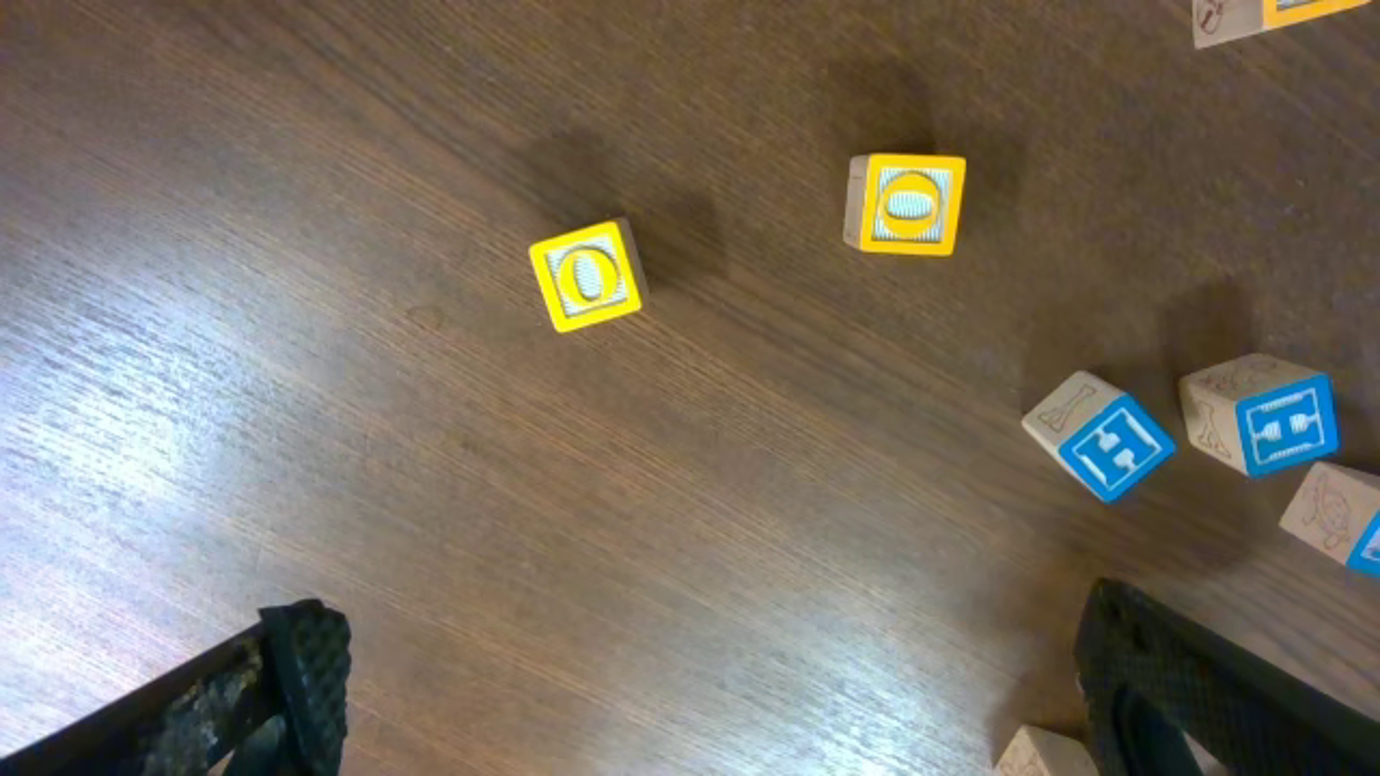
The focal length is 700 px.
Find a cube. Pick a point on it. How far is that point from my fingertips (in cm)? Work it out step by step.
Where the fingertips would meet: at (683, 636), depth ≈ 9.5 cm
Cube: at (1089, 423), depth ≈ 23.8 cm
Forward = object depth - fingertip depth = 23.8 - 9.5 = 14.3 cm
Right of the fingertips ≈ 13.8 cm
Down from the fingertips ≈ -2.2 cm
Straight-line distance = sqrt(forward^2 + right^2 + down^2) = sqrt(14.3^2 + 13.8^2 + (-2.2)^2) = 20.0 cm
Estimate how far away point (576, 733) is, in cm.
32.0
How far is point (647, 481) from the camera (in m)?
0.28
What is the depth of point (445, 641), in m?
0.31
